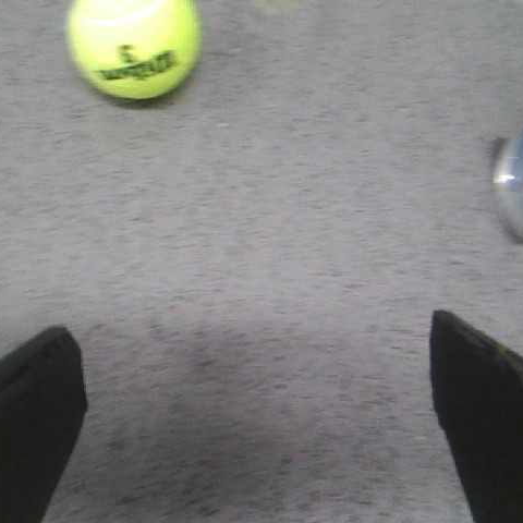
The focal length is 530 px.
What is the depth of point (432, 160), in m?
0.339
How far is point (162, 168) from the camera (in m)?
0.302
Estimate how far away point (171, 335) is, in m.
0.263
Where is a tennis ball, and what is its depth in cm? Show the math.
Pixel: (135, 48)
Edges: (69, 49), (198, 49)
Span in the image = 198 - 69 = 129 px
Actual span: about 6.9 cm
Distance from the camera = focal length * actual span / span in the image = 530 * 6.9 / 129 = 28.3 cm
